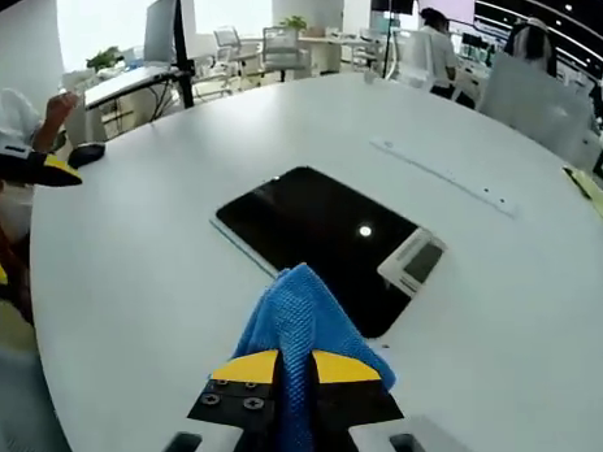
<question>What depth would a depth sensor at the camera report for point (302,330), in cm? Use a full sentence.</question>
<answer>From where the picture was taken, point (302,330) is about 11.9 centimetres away.</answer>
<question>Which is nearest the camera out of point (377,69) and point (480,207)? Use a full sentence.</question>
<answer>Comparing how far point (377,69) and point (480,207) are from the camera, the nearer is point (480,207).</answer>
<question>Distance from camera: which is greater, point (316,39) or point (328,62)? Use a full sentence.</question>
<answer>When point (316,39) and point (328,62) are compared by camera distance, the farther is point (328,62).</answer>
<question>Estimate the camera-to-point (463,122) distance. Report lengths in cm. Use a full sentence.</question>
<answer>Point (463,122) has a depth from the camera of 66.7 centimetres.</answer>
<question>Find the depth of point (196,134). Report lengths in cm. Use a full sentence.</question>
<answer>The distance between the lens and point (196,134) is 52.4 centimetres.</answer>
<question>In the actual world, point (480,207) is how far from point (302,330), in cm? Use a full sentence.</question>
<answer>Between point (480,207) and point (302,330), the distance is 38.4 centimetres.</answer>
